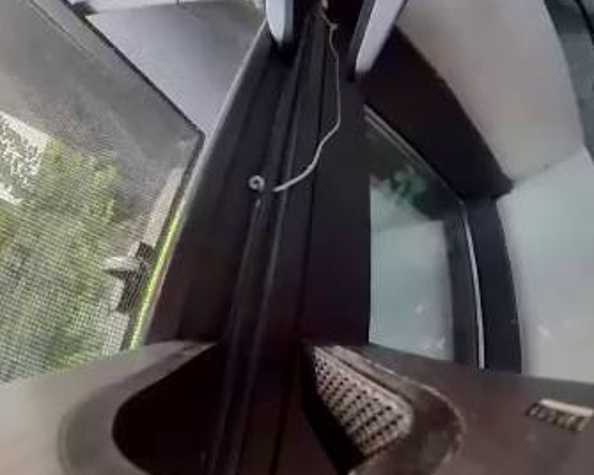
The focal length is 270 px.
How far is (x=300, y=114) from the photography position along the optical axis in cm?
14.7

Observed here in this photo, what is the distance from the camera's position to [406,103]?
1.505 ft

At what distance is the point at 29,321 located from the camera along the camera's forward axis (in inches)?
10.42

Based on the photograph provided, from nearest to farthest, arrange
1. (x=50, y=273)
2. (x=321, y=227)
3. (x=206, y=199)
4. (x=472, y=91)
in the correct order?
(x=206, y=199) < (x=321, y=227) < (x=50, y=273) < (x=472, y=91)

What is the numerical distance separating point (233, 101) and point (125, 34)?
436mm

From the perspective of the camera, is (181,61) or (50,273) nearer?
(50,273)

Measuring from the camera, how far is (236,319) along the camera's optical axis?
4.29 inches

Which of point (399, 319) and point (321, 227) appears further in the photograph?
point (399, 319)

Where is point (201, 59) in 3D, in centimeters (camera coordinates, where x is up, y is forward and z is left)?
(34.2, 42.6, 18.0)

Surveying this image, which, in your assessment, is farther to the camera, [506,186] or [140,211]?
[506,186]

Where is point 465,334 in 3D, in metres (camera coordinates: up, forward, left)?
(-0.259, 0.644, -0.441)

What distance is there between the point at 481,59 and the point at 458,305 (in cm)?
59.3

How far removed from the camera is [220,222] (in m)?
0.116

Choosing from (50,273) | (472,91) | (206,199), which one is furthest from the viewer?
(472,91)

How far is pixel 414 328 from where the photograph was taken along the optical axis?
71.7cm

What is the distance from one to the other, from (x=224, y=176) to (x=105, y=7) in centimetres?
46.2

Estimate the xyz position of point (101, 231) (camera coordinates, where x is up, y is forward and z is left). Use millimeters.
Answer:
(3, 374, 318)

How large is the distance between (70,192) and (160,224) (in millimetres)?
162

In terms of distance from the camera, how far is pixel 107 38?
329mm

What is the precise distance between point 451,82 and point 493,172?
1.073 feet

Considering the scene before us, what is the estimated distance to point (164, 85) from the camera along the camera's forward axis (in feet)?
1.479

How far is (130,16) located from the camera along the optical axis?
0.304 m

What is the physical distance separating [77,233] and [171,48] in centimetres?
37.1
